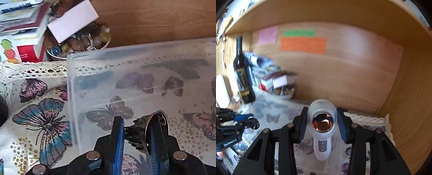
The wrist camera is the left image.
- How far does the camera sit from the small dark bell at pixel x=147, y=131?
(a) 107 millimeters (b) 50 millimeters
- a
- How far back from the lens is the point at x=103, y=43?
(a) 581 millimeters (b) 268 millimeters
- b
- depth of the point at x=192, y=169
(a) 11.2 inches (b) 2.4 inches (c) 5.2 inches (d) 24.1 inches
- b
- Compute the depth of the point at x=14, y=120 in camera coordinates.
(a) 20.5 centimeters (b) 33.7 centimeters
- a
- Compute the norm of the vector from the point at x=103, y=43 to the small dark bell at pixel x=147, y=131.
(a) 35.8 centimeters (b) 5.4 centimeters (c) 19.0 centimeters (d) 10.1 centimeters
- c
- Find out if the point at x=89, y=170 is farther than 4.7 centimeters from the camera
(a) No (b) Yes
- b
